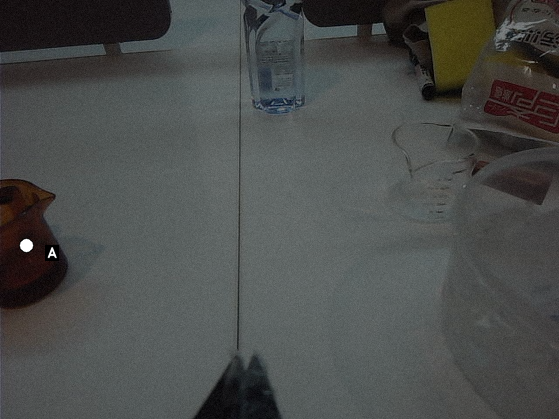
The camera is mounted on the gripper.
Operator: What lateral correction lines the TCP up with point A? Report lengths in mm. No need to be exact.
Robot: left: 147
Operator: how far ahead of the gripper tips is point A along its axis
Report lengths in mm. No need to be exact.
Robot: 125
